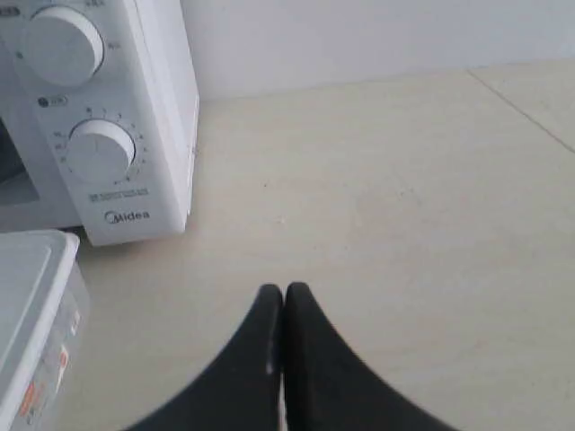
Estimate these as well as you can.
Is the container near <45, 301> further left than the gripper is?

Yes

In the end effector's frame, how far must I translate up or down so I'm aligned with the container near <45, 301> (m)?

You'd move 0.093 metres down.

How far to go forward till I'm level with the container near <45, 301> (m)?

Still 0.148 metres.

